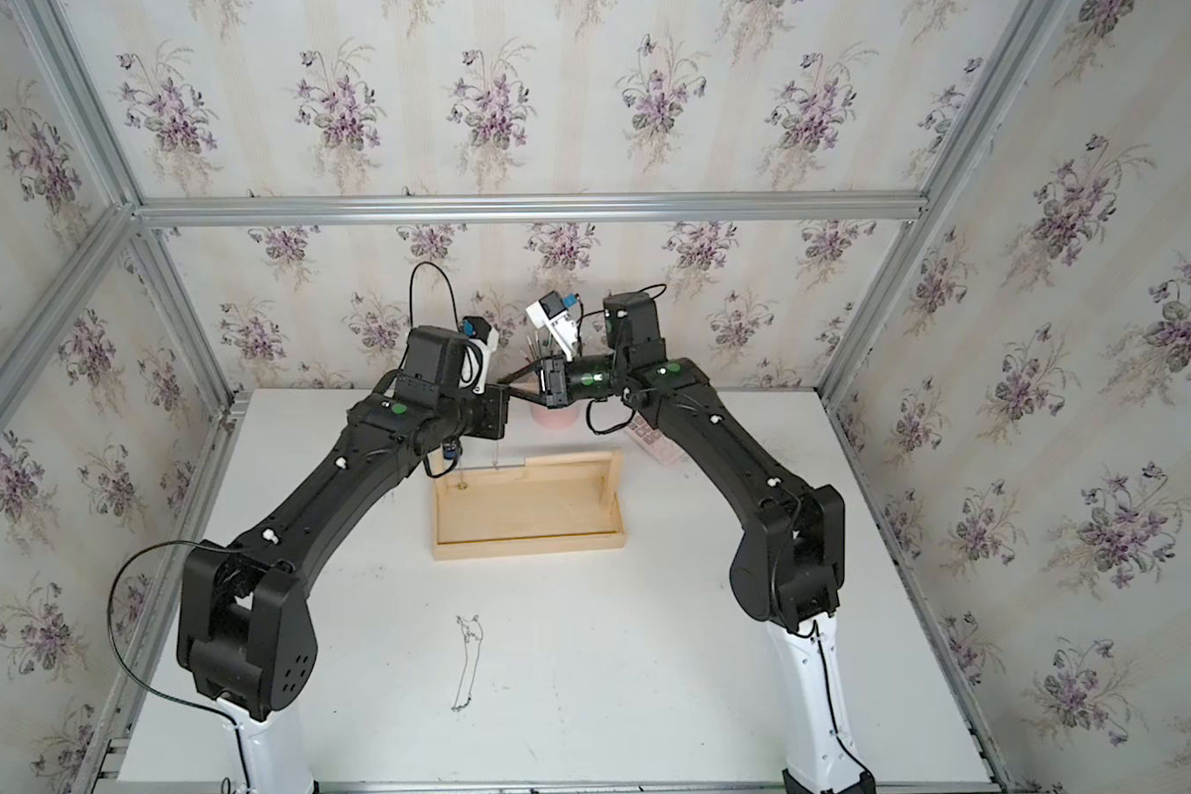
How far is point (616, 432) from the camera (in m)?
0.820
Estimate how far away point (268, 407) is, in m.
1.219
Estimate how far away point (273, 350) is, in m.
1.184
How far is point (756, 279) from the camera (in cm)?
110.7
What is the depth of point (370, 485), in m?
0.571
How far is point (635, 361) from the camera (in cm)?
77.0
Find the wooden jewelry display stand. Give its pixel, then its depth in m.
(572, 505), 1.063 m
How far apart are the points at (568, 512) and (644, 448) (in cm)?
19.8
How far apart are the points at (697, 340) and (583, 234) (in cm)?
32.4
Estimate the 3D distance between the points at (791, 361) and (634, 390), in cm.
65.7
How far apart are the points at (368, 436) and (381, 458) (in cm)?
3.0
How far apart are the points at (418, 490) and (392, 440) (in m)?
0.480
